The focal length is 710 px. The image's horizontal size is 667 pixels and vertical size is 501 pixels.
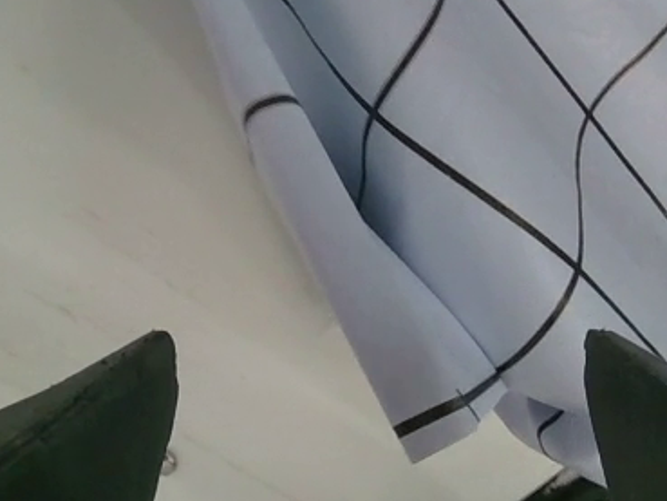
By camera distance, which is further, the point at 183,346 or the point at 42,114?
the point at 183,346

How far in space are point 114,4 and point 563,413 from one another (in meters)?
0.218

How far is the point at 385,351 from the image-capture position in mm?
185

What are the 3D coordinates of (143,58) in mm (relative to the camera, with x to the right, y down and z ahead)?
(-70, -71, 266)

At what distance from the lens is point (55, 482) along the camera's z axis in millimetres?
97

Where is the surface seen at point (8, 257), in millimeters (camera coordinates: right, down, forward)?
(-134, 3, 301)

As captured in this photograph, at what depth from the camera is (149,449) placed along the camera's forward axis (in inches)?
5.23

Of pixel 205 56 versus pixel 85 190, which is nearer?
pixel 205 56

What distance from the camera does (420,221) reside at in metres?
0.238

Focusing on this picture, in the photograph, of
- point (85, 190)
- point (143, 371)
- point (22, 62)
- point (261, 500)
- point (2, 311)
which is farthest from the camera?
point (261, 500)

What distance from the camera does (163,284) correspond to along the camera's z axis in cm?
31.2

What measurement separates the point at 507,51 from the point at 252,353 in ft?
0.576

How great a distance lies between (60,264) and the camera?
304 mm

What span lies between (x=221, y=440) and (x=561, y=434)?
0.176 metres

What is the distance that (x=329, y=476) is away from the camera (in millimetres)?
375

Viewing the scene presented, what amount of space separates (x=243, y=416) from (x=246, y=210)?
11.2 centimetres

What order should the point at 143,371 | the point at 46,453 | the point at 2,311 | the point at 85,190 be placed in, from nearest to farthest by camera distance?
the point at 46,453
the point at 143,371
the point at 85,190
the point at 2,311

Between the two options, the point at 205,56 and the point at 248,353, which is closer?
the point at 205,56

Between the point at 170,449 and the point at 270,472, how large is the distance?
53mm

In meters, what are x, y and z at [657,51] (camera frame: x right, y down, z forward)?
(0.130, -0.080, 0.274)

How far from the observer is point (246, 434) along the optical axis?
0.357 metres

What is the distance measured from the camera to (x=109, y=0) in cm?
25.6
